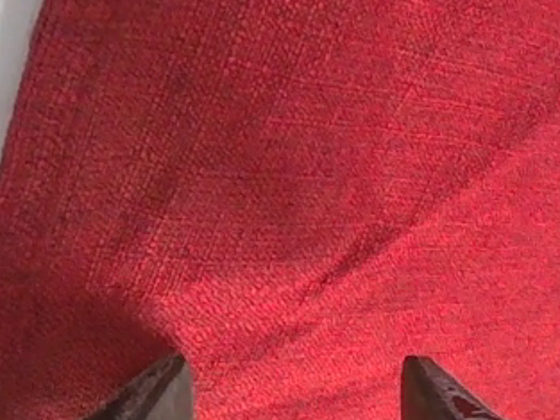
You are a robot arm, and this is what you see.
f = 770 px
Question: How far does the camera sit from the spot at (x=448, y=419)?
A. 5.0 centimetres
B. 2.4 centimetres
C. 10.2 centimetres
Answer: C

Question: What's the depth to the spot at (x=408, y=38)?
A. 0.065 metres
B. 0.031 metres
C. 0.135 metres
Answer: C

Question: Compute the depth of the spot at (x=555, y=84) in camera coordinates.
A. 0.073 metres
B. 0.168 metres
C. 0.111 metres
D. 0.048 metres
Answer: B

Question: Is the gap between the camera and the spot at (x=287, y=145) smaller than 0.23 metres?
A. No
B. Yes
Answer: B

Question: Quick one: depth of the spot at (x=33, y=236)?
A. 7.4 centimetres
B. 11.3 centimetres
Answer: B

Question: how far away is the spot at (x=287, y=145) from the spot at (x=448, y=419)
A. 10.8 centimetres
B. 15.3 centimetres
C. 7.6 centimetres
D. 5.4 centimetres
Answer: D

